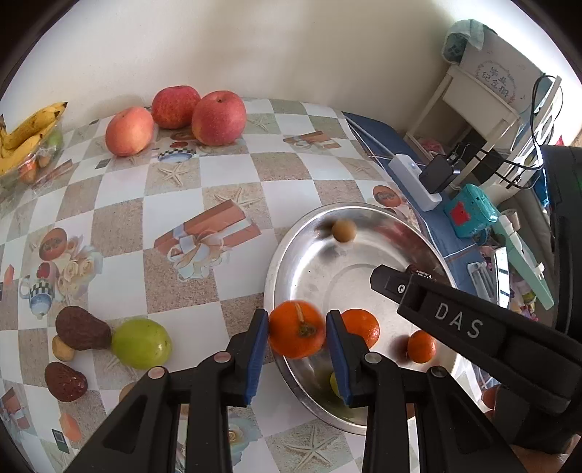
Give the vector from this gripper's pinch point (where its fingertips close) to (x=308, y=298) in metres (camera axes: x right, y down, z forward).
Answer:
(0.013, 0.004, 0.073)

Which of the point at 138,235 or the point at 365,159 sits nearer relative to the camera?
the point at 138,235

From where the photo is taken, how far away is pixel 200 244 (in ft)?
0.642

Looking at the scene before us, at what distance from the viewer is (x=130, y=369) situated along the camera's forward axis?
12.9cm

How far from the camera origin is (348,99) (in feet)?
1.365

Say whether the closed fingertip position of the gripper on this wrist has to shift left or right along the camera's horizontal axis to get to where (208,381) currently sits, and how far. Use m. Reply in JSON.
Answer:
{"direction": "left", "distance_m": 0.028}

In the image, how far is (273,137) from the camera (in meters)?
0.310

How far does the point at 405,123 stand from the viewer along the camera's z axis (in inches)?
20.15

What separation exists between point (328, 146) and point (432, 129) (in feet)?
1.581

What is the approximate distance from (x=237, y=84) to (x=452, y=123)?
0.682 metres

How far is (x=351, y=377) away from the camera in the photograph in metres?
0.068

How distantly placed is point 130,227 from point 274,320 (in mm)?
176

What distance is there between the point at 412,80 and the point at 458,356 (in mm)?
605

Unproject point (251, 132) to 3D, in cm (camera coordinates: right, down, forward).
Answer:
(-6.7, -19.3, 30.5)

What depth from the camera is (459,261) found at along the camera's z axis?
30.7 centimetres

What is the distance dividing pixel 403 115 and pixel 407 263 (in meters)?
0.492

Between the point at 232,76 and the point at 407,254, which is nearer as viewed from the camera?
the point at 407,254

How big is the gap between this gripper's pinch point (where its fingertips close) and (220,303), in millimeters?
80

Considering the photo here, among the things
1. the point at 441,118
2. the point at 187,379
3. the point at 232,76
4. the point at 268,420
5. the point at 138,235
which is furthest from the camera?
the point at 441,118

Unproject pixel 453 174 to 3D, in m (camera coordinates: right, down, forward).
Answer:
(0.254, -0.130, 0.273)

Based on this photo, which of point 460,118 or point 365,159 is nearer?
point 365,159

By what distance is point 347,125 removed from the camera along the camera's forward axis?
0.384m

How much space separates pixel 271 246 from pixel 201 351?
0.117 meters

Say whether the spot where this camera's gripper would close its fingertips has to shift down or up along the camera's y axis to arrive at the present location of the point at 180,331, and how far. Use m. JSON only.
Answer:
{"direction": "down", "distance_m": 0.027}

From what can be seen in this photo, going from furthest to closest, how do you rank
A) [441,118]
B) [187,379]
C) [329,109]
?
1. [441,118]
2. [329,109]
3. [187,379]

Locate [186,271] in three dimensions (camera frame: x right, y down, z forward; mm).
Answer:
(-96, 14, 182)

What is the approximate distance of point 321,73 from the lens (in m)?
0.343
